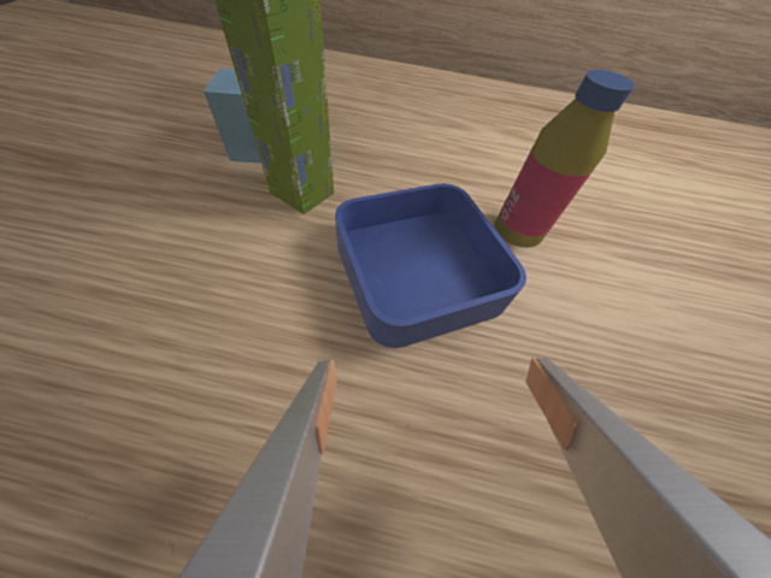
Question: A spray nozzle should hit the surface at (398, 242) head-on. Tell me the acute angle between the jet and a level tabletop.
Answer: approx. 90 deg

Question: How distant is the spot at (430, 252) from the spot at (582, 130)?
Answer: approx. 5 in

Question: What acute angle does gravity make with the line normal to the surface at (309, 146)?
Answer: approx. 90 deg

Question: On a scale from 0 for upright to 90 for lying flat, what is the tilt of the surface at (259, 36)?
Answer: approx. 0 deg

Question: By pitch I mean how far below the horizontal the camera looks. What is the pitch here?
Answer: approx. 56 deg

